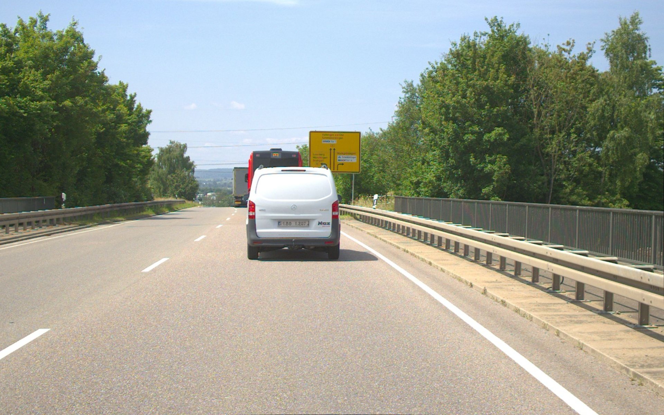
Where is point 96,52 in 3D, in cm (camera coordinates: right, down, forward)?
(-1192, -767, 6050)

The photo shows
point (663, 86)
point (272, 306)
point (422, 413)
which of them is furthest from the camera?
point (663, 86)

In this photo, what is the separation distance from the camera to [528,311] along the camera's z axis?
1361 cm

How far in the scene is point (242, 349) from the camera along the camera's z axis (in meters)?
10.9

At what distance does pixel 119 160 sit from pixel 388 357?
68810 millimetres

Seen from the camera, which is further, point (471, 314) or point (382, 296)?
point (382, 296)

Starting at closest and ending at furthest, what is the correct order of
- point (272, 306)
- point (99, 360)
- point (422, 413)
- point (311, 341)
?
point (422, 413) → point (99, 360) → point (311, 341) → point (272, 306)

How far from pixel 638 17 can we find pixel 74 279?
39.5 m

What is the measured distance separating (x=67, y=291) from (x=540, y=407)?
10.1 m

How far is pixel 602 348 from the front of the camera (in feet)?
34.1

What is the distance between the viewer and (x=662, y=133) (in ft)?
173

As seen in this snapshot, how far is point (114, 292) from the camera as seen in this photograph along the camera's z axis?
657 inches

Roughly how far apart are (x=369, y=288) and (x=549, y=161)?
116ft

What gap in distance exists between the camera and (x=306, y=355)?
1048 centimetres

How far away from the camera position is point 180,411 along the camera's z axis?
7.88 meters

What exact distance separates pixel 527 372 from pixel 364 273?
34.8ft

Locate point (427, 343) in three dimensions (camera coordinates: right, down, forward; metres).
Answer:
(0.94, 1.33, 11.29)

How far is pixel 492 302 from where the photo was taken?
15259 millimetres

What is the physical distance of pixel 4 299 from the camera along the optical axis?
15893 mm

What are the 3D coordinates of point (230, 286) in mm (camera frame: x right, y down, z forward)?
(-1472, 1220, 17565)

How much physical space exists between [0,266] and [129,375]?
13822 mm

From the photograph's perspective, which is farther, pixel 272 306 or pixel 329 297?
pixel 329 297

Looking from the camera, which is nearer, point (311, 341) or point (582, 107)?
point (311, 341)
